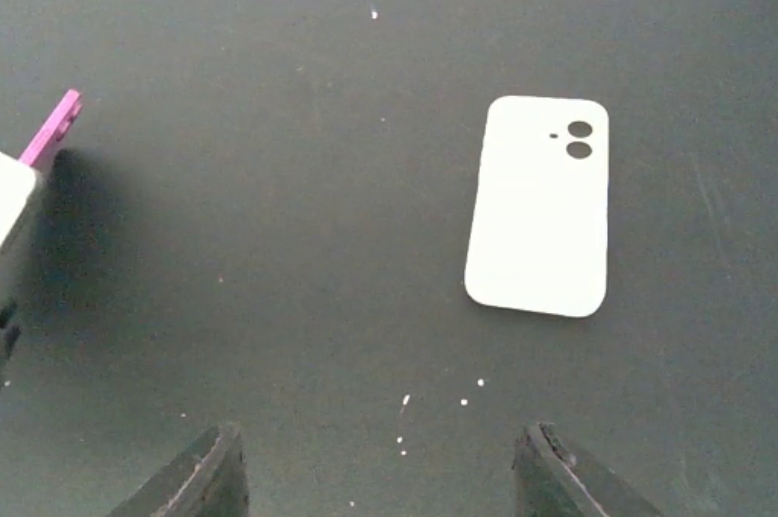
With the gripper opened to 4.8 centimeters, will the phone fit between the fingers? no
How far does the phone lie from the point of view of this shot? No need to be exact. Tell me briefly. From the lens, the phone is about 35 centimeters away.
